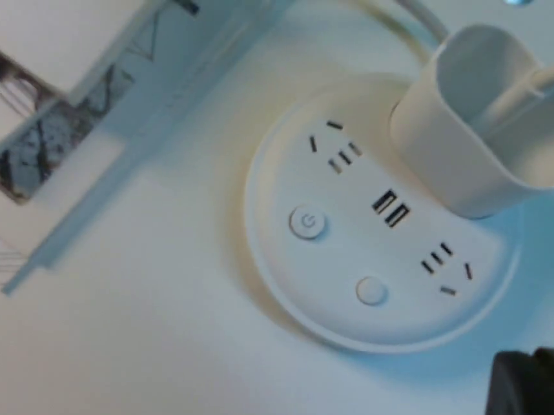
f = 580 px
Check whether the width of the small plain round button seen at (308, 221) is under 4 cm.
Yes
